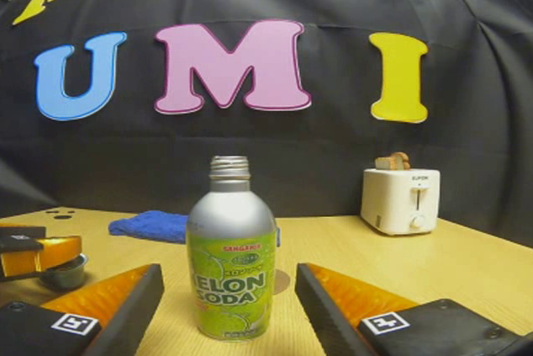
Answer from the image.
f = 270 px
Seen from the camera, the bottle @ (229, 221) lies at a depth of 18.1cm.
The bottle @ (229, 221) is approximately 6.6cm in width.
